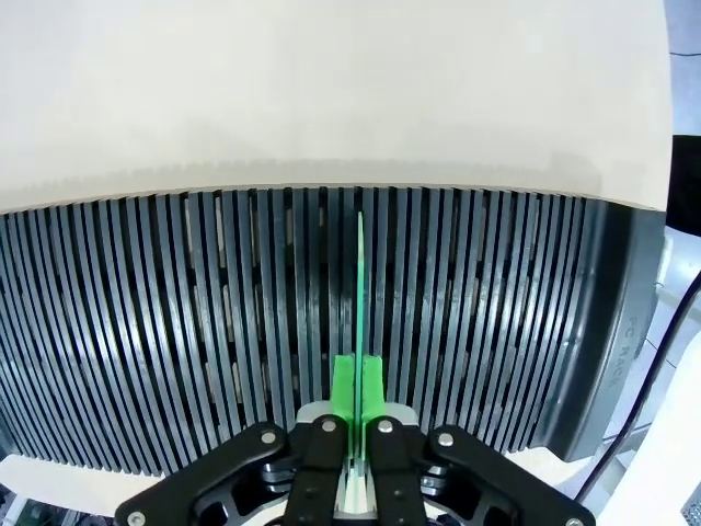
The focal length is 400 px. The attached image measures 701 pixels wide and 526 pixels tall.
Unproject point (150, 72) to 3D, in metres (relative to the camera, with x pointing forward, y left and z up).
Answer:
(0.161, 0.100, 0.101)

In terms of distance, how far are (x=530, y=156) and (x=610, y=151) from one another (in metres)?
0.066

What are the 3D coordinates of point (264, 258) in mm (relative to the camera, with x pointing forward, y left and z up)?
(177, 39, 8)

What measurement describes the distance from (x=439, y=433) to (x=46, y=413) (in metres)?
0.245

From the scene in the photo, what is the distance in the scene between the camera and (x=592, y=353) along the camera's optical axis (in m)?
0.205

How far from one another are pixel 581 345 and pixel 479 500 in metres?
0.171

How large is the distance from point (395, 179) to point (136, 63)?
5.87 inches

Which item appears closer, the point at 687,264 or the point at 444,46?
the point at 444,46

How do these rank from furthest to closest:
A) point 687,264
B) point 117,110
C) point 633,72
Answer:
point 687,264, point 633,72, point 117,110

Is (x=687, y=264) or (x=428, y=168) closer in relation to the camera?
(x=428, y=168)

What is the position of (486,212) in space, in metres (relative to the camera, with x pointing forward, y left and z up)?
(0.185, -0.068, 0.031)

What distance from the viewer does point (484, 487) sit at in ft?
0.272

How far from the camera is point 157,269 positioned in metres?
0.175

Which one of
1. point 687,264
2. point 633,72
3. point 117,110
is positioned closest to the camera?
point 117,110

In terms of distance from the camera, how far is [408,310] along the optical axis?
195 millimetres

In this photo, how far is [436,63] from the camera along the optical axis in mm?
177

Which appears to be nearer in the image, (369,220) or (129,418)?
(369,220)

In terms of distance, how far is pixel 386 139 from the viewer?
188 mm

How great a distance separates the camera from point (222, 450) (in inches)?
3.61

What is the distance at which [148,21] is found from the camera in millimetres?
151

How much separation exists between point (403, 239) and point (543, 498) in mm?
130

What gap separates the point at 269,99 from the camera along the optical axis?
0.572 feet

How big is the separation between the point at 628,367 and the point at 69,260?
330mm
